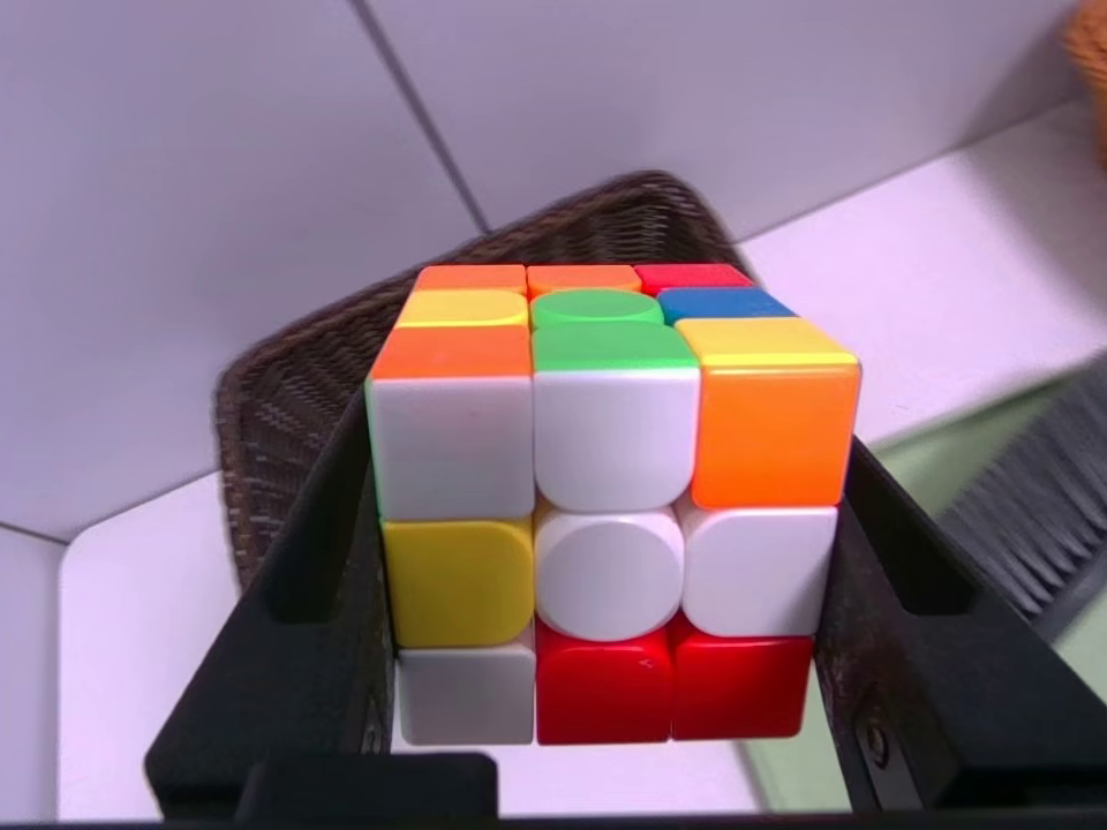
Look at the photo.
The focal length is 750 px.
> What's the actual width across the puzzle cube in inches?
around 0.8 in
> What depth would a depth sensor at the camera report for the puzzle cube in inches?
around 3.8 in
